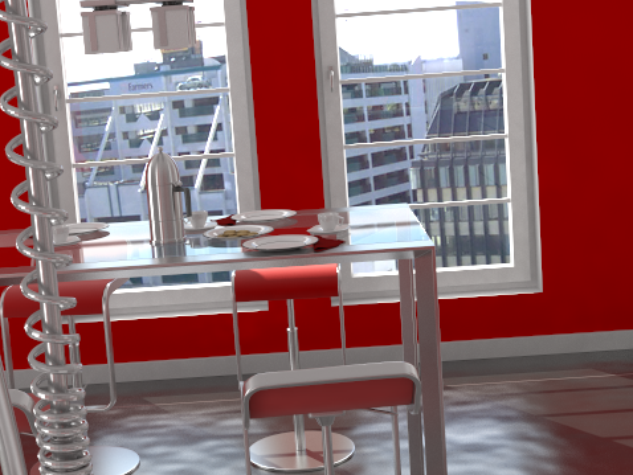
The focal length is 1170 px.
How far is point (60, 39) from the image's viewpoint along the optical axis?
5.47 metres

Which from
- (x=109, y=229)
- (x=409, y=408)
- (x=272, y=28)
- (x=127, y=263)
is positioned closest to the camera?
(x=409, y=408)

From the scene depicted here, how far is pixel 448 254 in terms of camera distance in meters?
5.69

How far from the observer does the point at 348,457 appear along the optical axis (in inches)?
175

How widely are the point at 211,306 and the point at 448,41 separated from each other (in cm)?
170

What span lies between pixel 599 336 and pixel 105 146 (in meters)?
2.51

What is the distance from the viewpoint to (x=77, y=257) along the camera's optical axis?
11.0 ft

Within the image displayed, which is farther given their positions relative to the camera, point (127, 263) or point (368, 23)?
point (368, 23)

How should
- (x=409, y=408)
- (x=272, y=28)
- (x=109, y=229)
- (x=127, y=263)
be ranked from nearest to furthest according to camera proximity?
(x=409, y=408)
(x=127, y=263)
(x=109, y=229)
(x=272, y=28)

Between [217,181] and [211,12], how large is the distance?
0.80 meters

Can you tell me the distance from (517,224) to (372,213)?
2010 mm

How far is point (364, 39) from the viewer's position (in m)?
5.50

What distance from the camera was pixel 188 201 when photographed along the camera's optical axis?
11.4ft

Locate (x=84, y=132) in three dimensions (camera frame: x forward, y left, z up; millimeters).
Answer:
(5556, 1109, 499)

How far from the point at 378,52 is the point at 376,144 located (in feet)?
1.44

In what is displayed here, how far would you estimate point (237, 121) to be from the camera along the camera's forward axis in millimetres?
5542

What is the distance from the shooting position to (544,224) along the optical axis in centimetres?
555

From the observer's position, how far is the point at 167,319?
5.59 meters

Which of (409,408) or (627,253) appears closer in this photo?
(409,408)

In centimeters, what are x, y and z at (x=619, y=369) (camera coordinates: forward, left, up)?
(533, -135, -59)

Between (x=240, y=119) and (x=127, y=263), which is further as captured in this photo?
(x=240, y=119)

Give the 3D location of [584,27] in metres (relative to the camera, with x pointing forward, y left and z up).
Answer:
(5.39, -1.23, 0.97)

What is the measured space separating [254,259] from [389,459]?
4.95 feet
